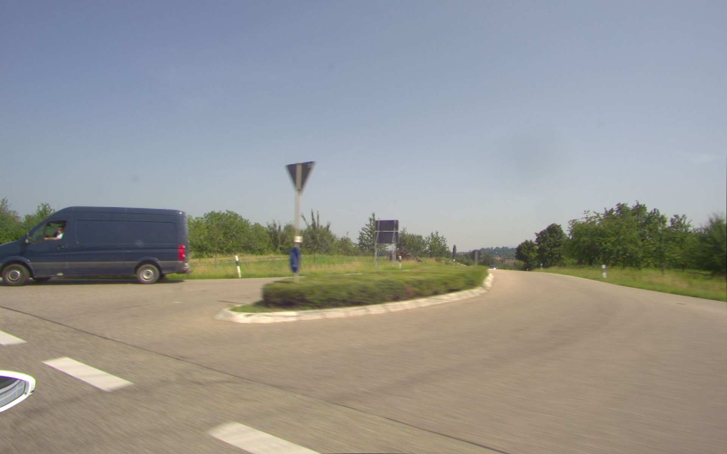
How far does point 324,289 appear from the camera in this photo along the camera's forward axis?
312 inches

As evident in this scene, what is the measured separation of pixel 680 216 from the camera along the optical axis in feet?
156

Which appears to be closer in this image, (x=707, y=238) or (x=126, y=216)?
(x=126, y=216)

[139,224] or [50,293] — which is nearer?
[50,293]

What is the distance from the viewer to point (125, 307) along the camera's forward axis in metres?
7.80

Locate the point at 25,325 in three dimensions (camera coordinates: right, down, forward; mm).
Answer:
(-5583, 1452, 6133)

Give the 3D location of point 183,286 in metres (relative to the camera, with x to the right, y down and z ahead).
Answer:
(-5.55, 1.56, 11.40)

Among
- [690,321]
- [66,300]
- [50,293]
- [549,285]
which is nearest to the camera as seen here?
[690,321]

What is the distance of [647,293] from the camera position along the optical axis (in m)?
15.4

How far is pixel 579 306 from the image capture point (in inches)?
373

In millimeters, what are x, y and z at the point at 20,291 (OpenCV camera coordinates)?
(-8722, 1416, 9435)

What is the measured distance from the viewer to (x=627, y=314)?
8417mm

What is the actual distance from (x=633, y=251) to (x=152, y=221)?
4558 centimetres

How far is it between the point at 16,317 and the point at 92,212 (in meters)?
6.95

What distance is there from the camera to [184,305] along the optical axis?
8.25 meters

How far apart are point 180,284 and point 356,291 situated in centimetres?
686

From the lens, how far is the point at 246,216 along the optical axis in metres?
74.0

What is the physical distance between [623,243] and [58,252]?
161 ft

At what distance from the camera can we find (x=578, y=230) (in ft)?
164

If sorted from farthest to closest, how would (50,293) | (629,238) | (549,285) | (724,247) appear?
(629,238) > (724,247) > (549,285) > (50,293)

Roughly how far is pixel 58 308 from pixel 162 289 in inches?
129

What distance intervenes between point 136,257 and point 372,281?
356 inches

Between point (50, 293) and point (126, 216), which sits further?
point (126, 216)
